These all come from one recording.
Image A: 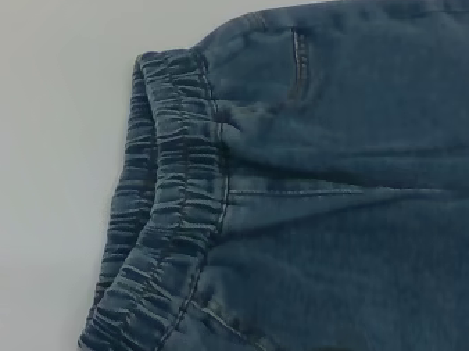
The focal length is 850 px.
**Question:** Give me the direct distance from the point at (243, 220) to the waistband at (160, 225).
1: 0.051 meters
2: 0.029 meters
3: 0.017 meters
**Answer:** 1

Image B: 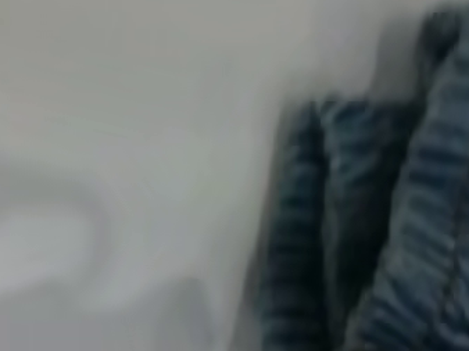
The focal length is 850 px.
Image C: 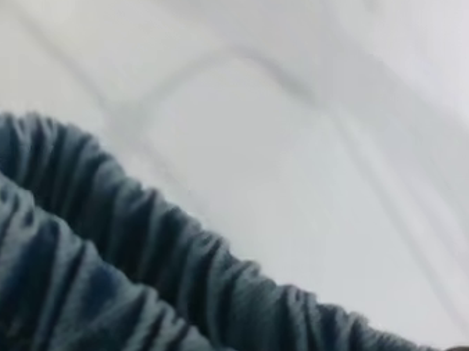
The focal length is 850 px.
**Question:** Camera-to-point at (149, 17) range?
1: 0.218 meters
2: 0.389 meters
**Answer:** 2

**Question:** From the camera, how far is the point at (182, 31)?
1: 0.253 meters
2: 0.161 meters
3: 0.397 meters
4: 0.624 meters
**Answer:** 3

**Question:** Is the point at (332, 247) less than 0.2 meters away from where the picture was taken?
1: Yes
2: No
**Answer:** 2

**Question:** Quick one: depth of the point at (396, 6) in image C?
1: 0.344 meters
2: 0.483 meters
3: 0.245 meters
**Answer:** 2

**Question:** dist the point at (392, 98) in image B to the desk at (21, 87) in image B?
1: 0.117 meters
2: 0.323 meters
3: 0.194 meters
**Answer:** 1

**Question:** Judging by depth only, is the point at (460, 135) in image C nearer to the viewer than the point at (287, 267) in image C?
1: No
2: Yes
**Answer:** 1

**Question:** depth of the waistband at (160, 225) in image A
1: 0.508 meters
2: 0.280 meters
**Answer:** 1

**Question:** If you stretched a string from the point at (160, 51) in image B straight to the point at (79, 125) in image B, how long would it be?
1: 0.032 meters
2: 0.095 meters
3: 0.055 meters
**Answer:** 1

